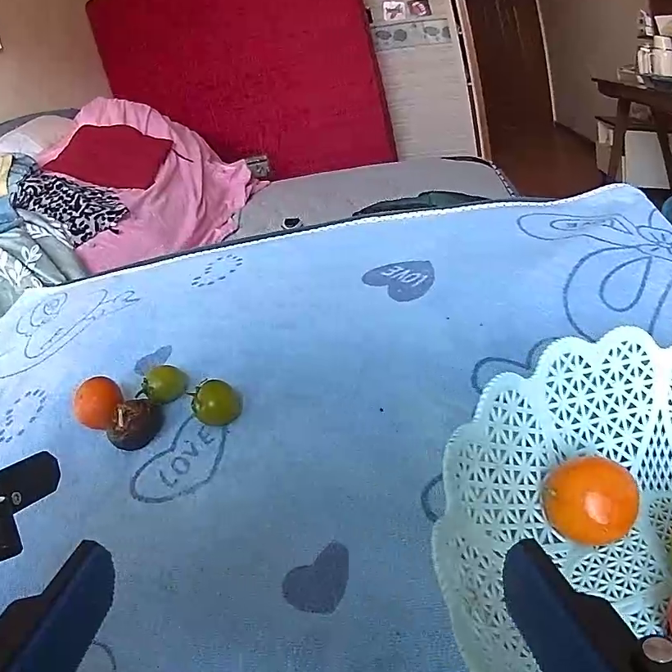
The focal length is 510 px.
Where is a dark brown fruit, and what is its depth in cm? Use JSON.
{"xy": [138, 419], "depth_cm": 32.4}
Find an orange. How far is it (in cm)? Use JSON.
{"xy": [588, 497], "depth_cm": 17.7}
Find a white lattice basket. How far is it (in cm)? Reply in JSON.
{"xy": [629, 400], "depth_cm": 21.0}
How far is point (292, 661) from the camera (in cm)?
19.9
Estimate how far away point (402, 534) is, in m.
0.233
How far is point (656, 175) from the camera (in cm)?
206.8
